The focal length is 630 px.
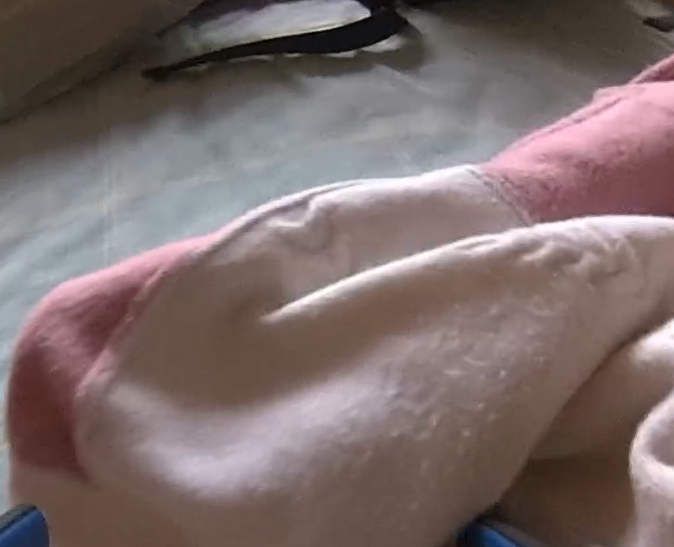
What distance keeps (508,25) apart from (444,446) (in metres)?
0.45

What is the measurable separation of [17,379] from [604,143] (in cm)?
20.4

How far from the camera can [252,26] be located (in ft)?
1.67

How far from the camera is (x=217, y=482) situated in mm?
138

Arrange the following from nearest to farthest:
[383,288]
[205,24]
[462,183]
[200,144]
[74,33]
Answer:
[383,288]
[462,183]
[200,144]
[74,33]
[205,24]

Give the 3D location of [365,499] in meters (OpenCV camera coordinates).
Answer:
(0.007, 0.050, 0.133)

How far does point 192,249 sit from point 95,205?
0.19 metres

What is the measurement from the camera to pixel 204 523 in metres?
0.14

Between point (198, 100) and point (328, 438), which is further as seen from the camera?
point (198, 100)

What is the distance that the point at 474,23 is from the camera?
49.4cm

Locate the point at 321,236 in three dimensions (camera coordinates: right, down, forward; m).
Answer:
(-0.004, -0.010, 0.169)

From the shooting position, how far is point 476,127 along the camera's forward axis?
0.35 meters

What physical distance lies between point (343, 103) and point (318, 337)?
0.875ft

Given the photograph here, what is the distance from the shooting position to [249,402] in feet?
0.50

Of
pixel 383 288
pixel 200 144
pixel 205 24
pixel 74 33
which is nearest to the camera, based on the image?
pixel 383 288

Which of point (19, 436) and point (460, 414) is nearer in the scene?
point (460, 414)

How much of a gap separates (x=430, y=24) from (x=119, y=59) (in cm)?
25.8

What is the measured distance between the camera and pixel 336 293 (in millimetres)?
156

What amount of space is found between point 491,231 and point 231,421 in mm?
89

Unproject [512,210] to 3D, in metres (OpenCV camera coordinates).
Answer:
(0.052, -0.019, 0.182)

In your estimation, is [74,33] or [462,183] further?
[74,33]

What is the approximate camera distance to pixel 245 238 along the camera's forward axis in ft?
0.55

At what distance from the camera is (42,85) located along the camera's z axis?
0.45 meters
